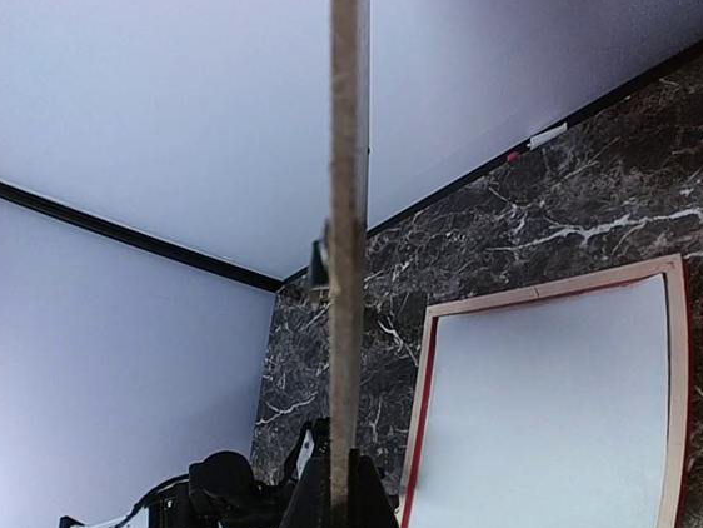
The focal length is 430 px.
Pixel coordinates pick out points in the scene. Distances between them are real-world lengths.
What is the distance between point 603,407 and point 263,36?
52.5cm

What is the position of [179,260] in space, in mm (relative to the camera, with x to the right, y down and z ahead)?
(-433, -7, 1022)

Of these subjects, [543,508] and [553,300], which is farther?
[553,300]

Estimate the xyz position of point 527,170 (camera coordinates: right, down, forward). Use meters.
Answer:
(0.224, -0.117, 0.506)

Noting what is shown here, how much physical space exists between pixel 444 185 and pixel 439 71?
0.749 ft

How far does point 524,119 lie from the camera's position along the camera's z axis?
507 mm

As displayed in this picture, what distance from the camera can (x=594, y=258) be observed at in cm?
39.1

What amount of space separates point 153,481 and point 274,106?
2.772 feet

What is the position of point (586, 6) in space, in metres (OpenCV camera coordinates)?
(0.244, -0.262, 0.341)

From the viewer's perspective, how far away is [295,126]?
583mm

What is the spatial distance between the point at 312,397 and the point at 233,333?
35.9 centimetres

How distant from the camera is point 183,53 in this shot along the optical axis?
1.529 ft

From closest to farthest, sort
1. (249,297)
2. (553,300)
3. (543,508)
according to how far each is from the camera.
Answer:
(543,508)
(553,300)
(249,297)

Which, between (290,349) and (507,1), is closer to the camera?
(507,1)

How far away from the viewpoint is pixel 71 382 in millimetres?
797

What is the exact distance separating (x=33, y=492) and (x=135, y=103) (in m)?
0.84

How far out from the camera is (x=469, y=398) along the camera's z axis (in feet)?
1.55

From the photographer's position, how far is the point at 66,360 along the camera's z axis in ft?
2.65

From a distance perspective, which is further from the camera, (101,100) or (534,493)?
(101,100)

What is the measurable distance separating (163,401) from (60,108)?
674 millimetres

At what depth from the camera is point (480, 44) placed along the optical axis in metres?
0.42

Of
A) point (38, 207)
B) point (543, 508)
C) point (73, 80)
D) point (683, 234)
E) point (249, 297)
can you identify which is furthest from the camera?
point (249, 297)

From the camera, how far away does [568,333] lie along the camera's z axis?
0.39 meters
